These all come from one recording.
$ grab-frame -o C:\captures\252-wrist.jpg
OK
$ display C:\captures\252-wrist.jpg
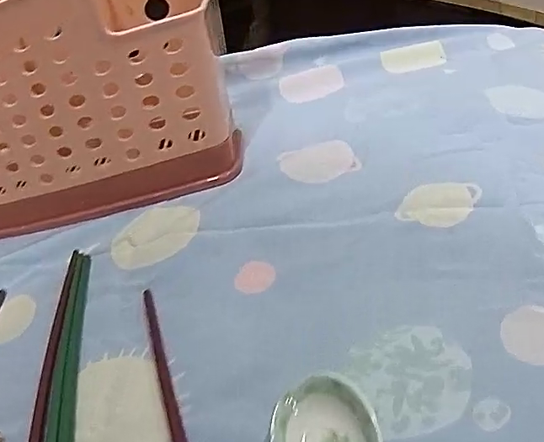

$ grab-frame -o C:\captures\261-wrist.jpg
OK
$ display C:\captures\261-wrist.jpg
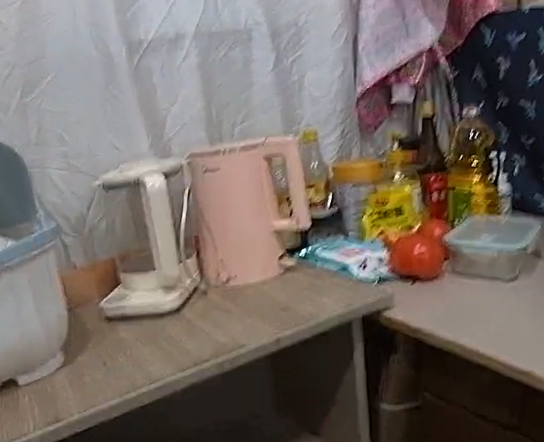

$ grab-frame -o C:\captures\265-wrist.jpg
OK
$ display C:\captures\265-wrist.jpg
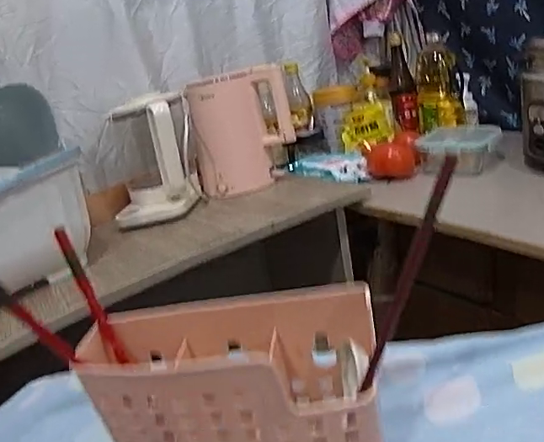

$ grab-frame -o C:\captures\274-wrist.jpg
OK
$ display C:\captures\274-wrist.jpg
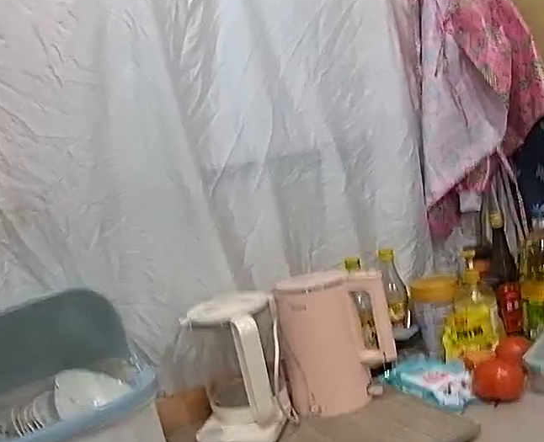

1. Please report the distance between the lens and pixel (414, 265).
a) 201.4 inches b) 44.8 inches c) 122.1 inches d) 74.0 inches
b
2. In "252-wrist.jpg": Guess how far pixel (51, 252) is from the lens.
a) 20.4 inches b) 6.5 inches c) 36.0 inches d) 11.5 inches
d
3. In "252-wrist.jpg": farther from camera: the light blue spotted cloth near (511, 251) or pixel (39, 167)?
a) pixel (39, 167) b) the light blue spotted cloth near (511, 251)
a
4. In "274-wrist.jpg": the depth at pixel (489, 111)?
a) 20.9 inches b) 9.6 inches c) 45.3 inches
c
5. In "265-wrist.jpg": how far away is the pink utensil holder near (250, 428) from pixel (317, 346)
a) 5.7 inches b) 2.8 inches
b
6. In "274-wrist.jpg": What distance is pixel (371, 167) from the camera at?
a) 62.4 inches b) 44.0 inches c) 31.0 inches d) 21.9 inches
b
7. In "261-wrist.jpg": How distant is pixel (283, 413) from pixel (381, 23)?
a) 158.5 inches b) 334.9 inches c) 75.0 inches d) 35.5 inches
d
